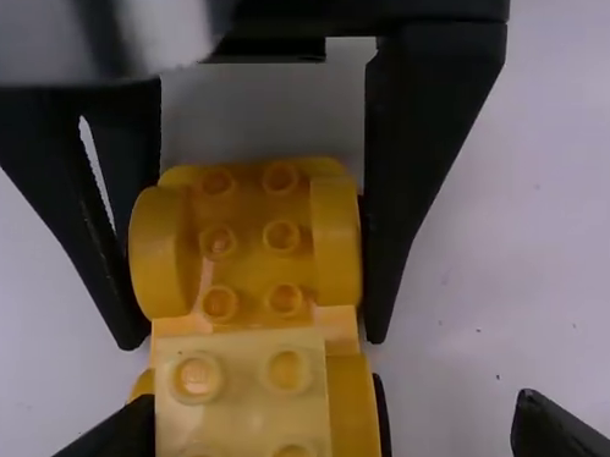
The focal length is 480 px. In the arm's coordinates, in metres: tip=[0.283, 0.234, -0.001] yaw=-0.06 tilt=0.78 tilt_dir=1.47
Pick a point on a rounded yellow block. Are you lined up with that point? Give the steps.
Rounded yellow block: at (165, 262)
Going straight down, the gripper lands at: (340, 419)
Error right in the image ≈ -0.038 m
Error up in the image ≈ 0.032 m
Image right, in the arm's axes = (cos(yaw), sin(yaw)) = (cos(-0.06), sin(-0.06)) = (0.998, -0.060)
Image up, in the arm's axes = (-sin(yaw), cos(yaw)) = (0.060, 0.998)
Move = error right × image right + error up × image up = -0.038 × (0.998, -0.060) + 0.032 × (0.060, 0.998) = (-0.036, 0.034) m
Goal = tip + move = (0.283, 0.234) + (-0.036, 0.034) = (0.247, 0.268) m
Distance to move = √((-0.036)² + 0.034²) = 0.050 m
Lined up (within 0.02 m)? 0.050 ≥ 0.02, so no
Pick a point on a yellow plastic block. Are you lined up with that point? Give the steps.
Yellow plastic block: at (243, 442)
Going straight down, the gripper lands at: (340, 419)
Error right in the image ≈ -0.018 m
Error up in the image ≈ -0.004 m
Image right, in the arm's axes = (cos(yaw), sin(yaw)) = (cos(-0.06), sin(-0.06)) = (0.998, -0.060)
Image up, in the arm's axes = (-sin(yaw), cos(yaw)) = (0.060, 0.998)
Move = error right × image right + error up × image up = -0.018 × (0.998, -0.060) + (-0.004) × (0.060, 0.998) = (-0.018, -0.003) m
Goal = tip + move = (0.283, 0.234) + (-0.018, -0.003) = (0.265, 0.231) m
Distance to move = √((-0.018)² + (-0.003)²) = 0.018 m
Lined up (within 0.02 m)? 0.018 < 0.02, so yes
